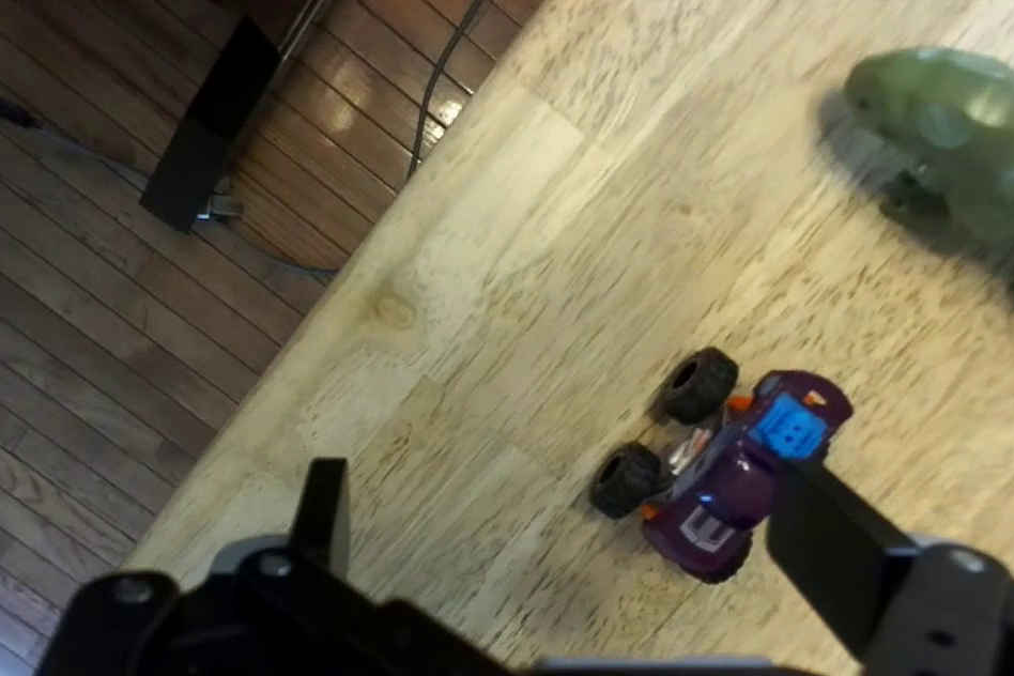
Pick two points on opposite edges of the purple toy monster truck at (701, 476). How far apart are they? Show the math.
Actual size ≈ 6.6 cm
Opposite edges: (651, 543), (780, 371)
Size in the image = sqrt((780 - 651)^2 + (543 - 371)^2) = 215 px
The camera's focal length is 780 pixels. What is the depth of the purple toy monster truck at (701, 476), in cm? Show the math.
Distance = focal length * actual size / size in the image = 780 * 6.6 / 215 = 23.9 cm
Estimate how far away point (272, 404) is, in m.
0.284
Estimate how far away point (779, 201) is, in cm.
26.5
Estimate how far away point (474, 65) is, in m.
1.107
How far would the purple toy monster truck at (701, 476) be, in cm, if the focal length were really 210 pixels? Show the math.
Distance = focal length * actual size / size in the image = 210 * 6.6 / 215 = 6.4 cm
